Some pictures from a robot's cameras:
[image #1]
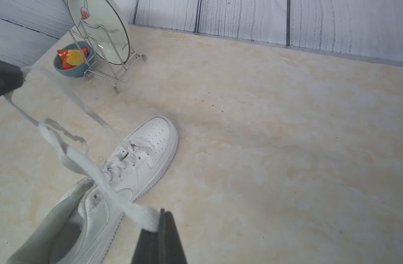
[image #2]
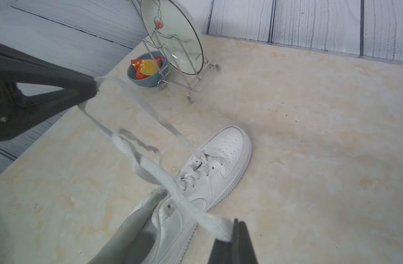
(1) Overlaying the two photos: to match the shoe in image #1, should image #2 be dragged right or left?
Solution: Left
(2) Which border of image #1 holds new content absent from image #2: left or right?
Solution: Right
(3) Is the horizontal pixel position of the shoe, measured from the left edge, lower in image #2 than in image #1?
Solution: No
